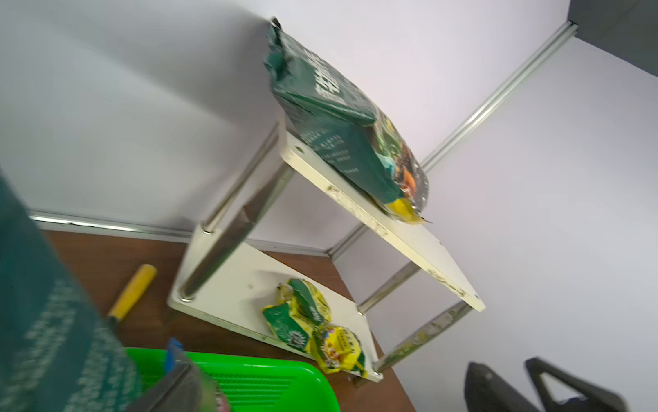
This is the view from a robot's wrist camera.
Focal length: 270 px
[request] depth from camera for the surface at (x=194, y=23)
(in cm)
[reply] 34.8
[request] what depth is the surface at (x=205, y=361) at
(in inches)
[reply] 13.6
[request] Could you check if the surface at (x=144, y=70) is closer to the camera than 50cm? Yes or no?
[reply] Yes.
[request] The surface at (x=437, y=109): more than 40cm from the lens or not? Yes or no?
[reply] Yes.
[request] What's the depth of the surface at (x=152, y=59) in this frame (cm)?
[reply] 35.2
